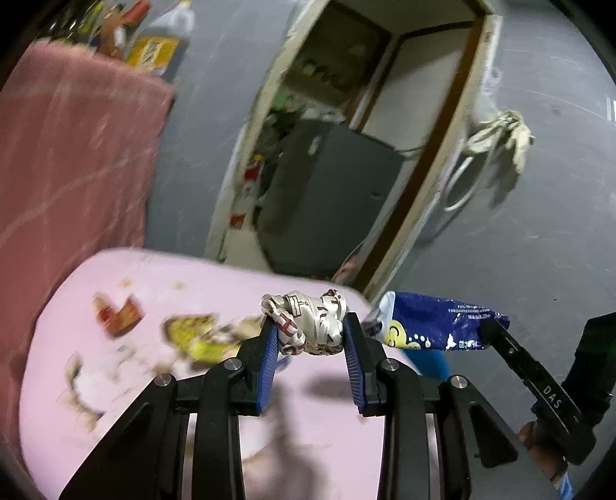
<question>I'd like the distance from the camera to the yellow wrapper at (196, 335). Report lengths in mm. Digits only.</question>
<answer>180</answer>
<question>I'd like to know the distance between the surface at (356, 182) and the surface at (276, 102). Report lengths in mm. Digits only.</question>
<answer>933</answer>
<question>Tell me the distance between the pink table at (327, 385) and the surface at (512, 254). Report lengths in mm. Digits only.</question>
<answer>802</answer>
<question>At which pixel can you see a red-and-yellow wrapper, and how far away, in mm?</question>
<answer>(118, 314), 146 millimeters</answer>
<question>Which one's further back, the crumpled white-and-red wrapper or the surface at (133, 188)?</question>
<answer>surface at (133, 188)</answer>
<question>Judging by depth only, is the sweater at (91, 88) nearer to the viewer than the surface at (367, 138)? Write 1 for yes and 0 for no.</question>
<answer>not visible</answer>
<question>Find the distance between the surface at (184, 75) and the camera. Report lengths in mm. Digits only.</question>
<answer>393</answer>
